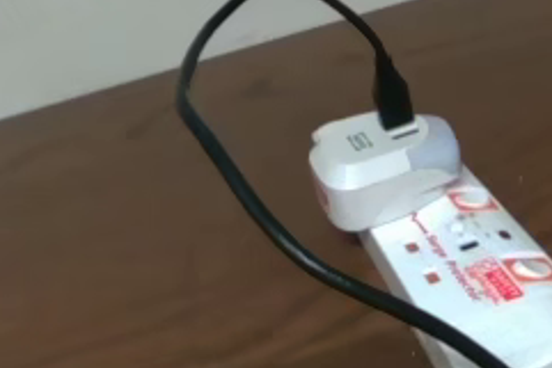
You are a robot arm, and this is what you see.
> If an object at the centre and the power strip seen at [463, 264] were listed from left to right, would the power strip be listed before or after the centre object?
After.
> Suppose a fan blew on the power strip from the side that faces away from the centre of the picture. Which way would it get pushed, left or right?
Left.
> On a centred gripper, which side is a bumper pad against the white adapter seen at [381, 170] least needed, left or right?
Left.
